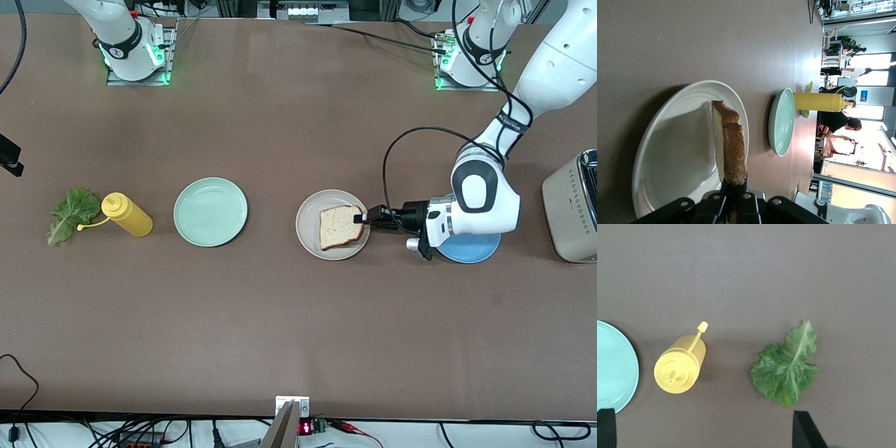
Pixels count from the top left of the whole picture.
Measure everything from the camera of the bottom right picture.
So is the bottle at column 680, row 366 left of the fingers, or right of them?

Left.

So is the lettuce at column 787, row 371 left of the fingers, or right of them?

Right.

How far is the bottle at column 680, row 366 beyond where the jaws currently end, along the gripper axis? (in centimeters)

25.1cm.

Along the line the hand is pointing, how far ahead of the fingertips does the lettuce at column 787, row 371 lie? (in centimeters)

40.0cm.

